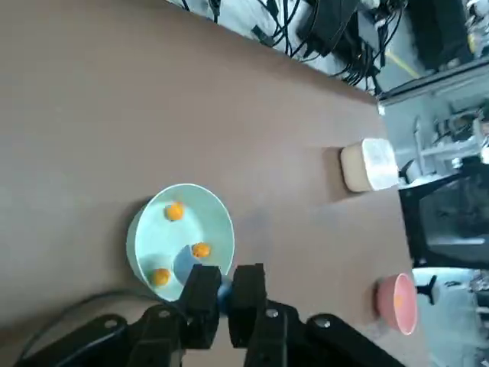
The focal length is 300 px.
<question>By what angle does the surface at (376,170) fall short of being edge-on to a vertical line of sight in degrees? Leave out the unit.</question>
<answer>87</answer>
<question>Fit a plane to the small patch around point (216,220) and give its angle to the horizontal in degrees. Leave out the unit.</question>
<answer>73</answer>
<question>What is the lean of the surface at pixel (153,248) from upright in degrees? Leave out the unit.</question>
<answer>89</answer>
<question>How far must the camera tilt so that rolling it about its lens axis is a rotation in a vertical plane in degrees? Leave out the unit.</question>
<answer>42</answer>
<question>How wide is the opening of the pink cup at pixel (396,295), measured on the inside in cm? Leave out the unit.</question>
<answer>13</answer>
